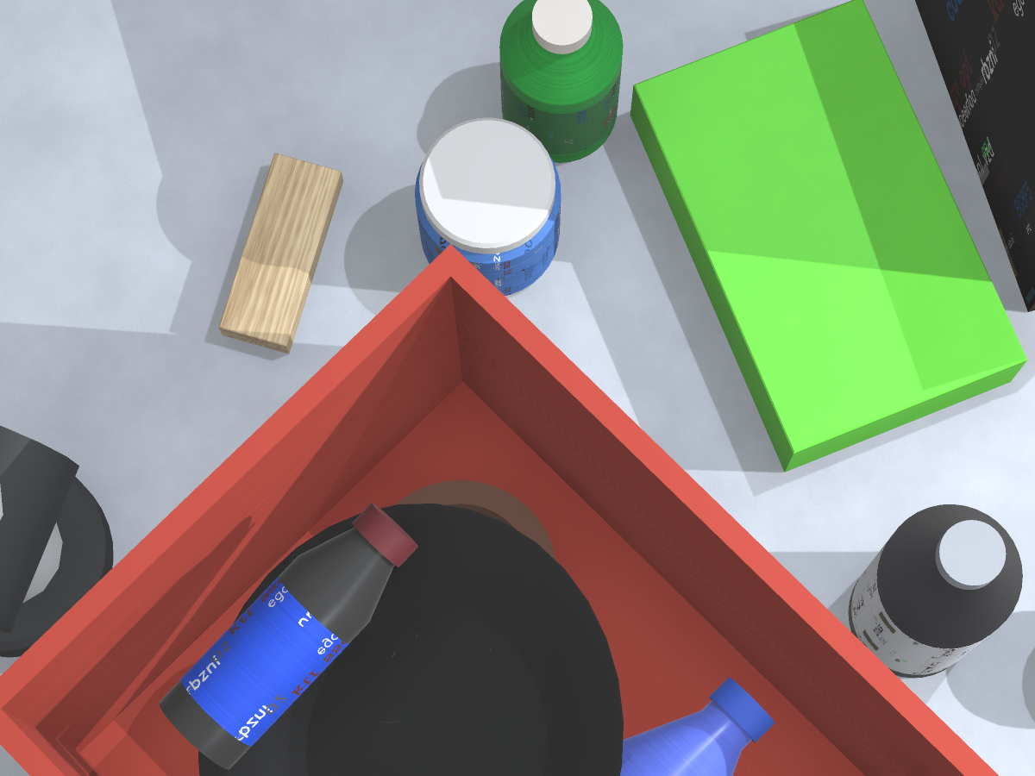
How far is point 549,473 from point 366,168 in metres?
0.196

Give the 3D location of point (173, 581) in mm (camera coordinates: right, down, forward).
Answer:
(-161, 91, 1282)

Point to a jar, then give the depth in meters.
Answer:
(491, 201), 1.384 meters

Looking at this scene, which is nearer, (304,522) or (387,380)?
(387,380)

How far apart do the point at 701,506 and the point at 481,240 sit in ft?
0.738

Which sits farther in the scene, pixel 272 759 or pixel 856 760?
pixel 856 760

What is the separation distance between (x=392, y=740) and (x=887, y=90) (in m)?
0.439

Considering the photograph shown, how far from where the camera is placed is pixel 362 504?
1.445 metres

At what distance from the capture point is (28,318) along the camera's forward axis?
1.471 m

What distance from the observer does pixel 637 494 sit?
51.23 inches

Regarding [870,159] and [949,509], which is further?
[870,159]

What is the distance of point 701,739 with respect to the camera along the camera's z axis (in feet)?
4.104

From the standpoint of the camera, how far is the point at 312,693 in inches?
51.35

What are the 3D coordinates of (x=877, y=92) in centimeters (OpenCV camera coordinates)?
(19.0, -15.5, 144.1)

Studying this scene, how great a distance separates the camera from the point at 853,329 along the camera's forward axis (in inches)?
55.63

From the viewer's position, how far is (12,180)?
1.488 m

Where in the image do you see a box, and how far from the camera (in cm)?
(824, 234), 142.4 cm

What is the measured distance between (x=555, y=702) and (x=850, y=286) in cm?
30.3

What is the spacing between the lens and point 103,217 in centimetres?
148.3
